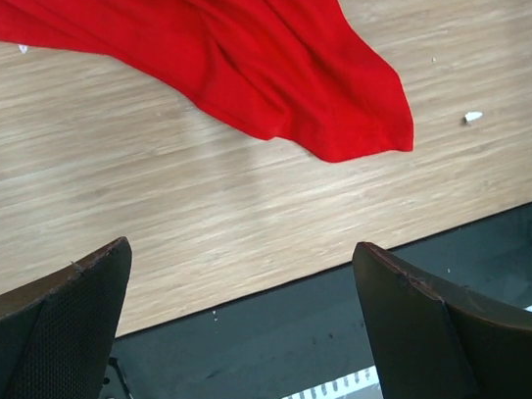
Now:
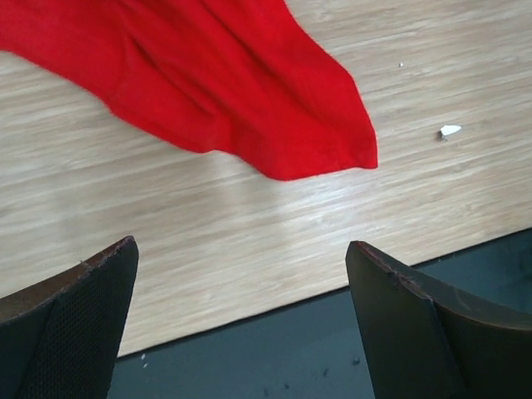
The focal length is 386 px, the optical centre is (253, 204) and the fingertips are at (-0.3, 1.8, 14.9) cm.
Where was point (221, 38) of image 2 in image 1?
[292, 43]
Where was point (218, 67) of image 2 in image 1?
[289, 68]
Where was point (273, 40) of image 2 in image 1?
[332, 43]
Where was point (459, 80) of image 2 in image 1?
[482, 72]
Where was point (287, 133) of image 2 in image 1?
[340, 122]
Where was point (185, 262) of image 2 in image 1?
[250, 232]
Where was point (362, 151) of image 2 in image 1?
[401, 137]
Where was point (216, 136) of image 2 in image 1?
[281, 126]
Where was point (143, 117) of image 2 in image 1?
[224, 110]
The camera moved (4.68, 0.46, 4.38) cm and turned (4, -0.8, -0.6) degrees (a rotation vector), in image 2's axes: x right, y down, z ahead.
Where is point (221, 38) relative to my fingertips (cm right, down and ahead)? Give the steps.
Match in image 1: (292, 43)
Lens distortion: small
Corrected for the turn = (292, 43) rotated by (-4, 0.8, 0.6) degrees = (298, 74)
Parallax in x = 298 - 221 = 77 px
Pixels from centre = 298 - 253 = 45 px
Depth = (focal length · move right - pixels from centre · move ahead) / parallax = (386 · 4.68 - 45 · 4.38) / 77 = (1806.48 - 197.1) / 77 = 1609.38 / 77 = 20.9 cm
Right of the camera = (x - centre x) · depth / focal length = (221 - 253) · 20.9 / 386 = -1.7 cm
Down from the camera = (y - centre y) · depth / focal length = (38 - 204) · 20.9 / 386 = -9.0 cm
Offset = (right, down, depth) - fingertips = (-1.7, -9.0, 20.9) - (-0.3, 1.8, 14.9) = (-1.4, -10.8, 6.0) cm
If I closed now, would that point be between the fingertips? no
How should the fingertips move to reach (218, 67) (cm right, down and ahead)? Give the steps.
Match in image 1: (289, 68)
Lens distortion: small
Corrected for the turn = (289, 68) rotated by (-4, 0.8, 0.6) degrees = (295, 98)
Parallax in x = 295 - 218 = 77 px
Pixels from centre = 295 - 253 = 42 px
Depth = (focal length · move right - pixels from centre · move ahead) / parallax = (386 · 4.68 - 42 · 4.38) / 77 = (1806.48 - 183.96) / 77 = 1622.52 / 77 = 21.1 cm
Right of the camera = (x - centre x) · depth / focal length = (218 - 253) · 21.1 / 386 = -1.9 cm
Down from the camera = (y - centre y) · depth / focal length = (67 - 204) · 21.1 / 386 = -7.5 cm
Offset = (right, down, depth) - fingertips = (-1.9, -7.5, 21.1) - (-0.3, 1.8, 14.9) = (-1.6, -9.3, 6.2) cm
If I closed now, would that point be between the fingertips? no
